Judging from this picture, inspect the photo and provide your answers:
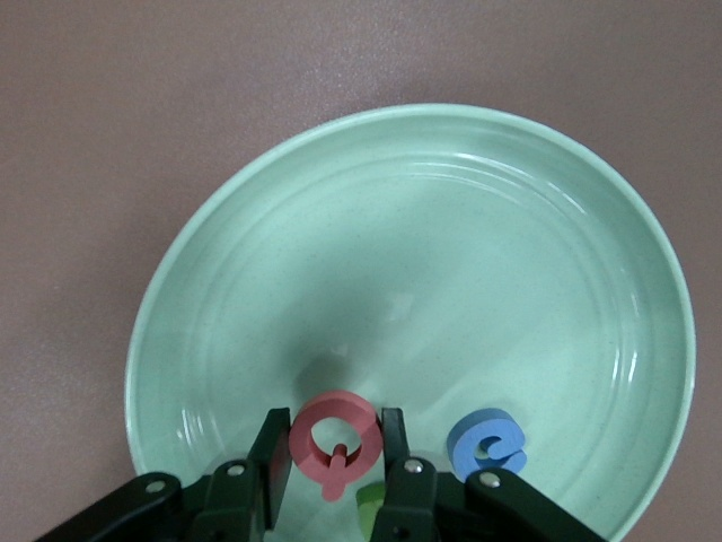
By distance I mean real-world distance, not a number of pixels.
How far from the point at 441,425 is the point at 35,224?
0.543 feet

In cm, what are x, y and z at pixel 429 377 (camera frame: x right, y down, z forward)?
(2.6, 4.1, 17.1)

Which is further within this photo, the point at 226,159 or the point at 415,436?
the point at 415,436

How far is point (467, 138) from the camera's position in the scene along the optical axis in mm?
141

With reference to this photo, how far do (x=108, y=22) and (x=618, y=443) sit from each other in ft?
0.787

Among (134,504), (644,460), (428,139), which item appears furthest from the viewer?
(644,460)

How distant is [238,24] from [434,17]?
0.066 meters

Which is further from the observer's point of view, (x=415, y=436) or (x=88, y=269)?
(x=415, y=436)

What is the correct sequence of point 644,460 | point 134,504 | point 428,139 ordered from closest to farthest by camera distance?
point 134,504 → point 428,139 → point 644,460

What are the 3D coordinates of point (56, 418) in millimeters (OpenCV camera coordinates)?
(-114, 54, 161)

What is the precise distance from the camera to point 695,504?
202 millimetres

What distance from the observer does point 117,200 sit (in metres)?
0.149

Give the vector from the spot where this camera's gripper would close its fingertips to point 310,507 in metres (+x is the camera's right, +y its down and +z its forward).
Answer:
(-0.010, 0.035, 0.011)

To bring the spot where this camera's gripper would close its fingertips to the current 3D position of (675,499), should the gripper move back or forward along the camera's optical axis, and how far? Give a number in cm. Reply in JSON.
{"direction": "forward", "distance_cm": 3.7}

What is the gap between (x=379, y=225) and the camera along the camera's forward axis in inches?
6.18

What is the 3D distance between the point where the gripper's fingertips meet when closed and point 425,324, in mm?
53

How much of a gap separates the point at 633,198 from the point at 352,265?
0.096 meters

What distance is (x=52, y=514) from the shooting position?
168 mm

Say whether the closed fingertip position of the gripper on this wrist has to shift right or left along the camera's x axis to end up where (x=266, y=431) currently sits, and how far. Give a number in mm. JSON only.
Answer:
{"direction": "left", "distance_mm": 20}

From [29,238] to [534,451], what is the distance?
0.208 m

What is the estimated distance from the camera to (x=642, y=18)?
0.515ft

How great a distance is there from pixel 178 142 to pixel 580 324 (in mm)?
164

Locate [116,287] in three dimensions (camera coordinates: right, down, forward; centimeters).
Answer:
(-8.8, 0.5, 15.5)

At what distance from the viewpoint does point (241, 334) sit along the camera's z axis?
159mm

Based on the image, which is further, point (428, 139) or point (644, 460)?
point (644, 460)

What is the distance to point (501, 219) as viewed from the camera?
160mm

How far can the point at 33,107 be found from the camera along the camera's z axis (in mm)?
141
